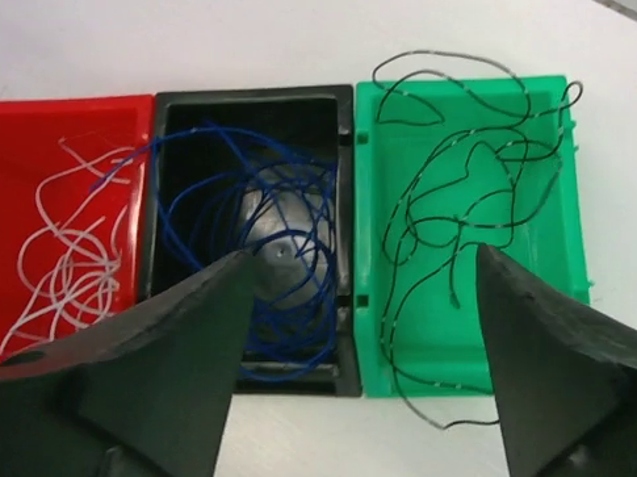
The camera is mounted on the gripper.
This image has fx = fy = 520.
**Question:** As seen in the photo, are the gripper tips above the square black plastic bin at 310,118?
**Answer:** no

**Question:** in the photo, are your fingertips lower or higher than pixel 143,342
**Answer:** higher

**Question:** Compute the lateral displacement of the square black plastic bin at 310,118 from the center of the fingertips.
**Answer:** left 38 mm

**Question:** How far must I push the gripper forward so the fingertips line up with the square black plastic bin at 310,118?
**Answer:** 158 mm

